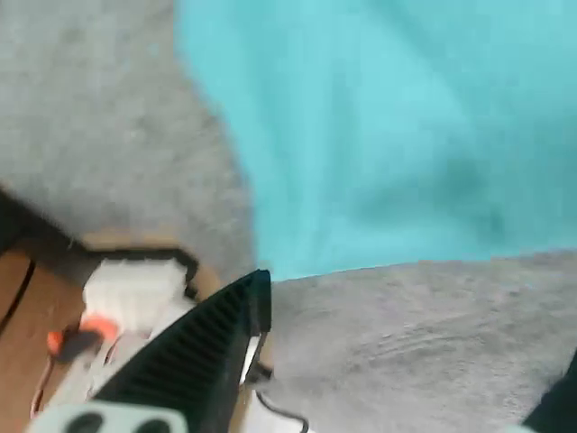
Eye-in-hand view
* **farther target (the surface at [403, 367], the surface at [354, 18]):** surface at [403, 367]
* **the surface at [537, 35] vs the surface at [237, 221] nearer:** surface at [537, 35]
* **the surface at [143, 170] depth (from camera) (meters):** 0.17
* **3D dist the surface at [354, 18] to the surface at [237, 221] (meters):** 0.10
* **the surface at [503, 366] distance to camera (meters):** 0.21
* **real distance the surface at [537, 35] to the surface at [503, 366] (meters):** 0.16
